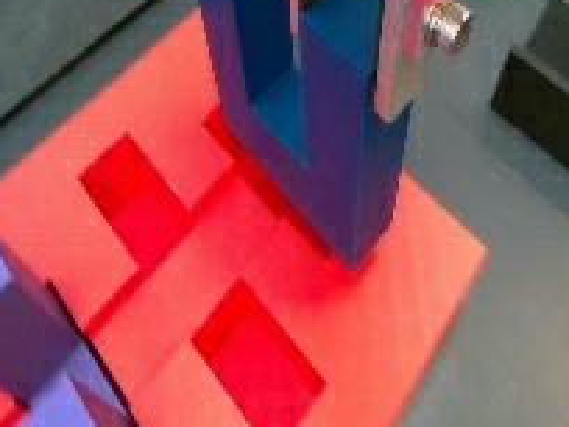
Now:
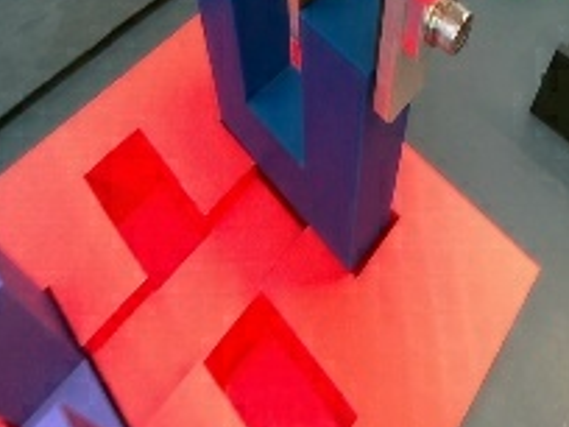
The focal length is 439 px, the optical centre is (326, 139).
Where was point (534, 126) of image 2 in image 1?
[492, 122]
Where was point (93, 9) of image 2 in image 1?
[80, 18]
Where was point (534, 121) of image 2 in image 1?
[492, 116]
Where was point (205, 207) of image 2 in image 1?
[191, 204]
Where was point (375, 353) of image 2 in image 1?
[341, 327]
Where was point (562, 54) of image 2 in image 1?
[514, 55]
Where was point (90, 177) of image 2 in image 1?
[84, 178]
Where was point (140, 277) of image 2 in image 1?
[132, 268]
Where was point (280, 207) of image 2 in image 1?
[258, 201]
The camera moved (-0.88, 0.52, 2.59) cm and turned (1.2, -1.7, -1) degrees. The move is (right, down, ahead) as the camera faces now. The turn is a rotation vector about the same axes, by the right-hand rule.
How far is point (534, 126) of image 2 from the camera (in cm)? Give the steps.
Match in image 1: (492, 122)
Lens distortion: small
Corrected for the turn = (492, 122) rotated by (-1.2, 1.7, 1) degrees = (507, 134)
Shift in x = 507 - 534 = -27 px
Pixels from centre = 507 - 326 = 181 px
Depth = (focal length * move right - pixels from centre * move ahead) / shift = (439 * (-0.88) - 181 * 2.59) / (-27) = (-386.32 - 468.79) / (-27) = -855.11 / (-27) = 31.7 cm
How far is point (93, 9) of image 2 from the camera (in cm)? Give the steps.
Match in image 1: (80, 18)
Lens distortion: small, but non-square pixels can throw off triangulation
Depth by eye ~ 33.9 cm
